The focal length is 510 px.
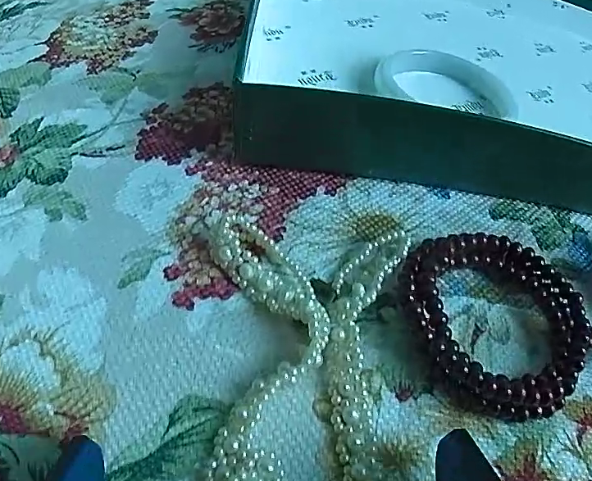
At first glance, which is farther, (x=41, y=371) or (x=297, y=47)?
(x=297, y=47)

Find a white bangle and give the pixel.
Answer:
(448, 68)

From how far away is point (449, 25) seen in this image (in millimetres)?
288

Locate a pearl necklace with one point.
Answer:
(307,383)

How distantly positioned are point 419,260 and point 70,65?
0.638ft

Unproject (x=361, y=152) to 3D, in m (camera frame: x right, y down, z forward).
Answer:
(0.023, -0.031, 0.175)

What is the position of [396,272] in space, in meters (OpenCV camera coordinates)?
(0.032, 0.010, 0.159)

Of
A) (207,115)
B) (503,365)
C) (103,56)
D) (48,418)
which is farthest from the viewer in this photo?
(103,56)

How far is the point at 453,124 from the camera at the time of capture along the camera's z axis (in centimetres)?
16.1

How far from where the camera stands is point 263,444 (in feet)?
0.387

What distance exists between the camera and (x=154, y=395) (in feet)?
0.407

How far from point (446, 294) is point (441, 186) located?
0.049m

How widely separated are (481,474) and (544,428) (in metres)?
0.052

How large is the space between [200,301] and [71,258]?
1.82 inches

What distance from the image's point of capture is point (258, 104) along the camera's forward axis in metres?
0.161

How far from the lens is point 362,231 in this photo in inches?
6.64

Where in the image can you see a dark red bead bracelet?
(498,328)

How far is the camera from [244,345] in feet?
0.448

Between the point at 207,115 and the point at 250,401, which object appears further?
the point at 207,115

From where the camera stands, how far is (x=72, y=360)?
128mm
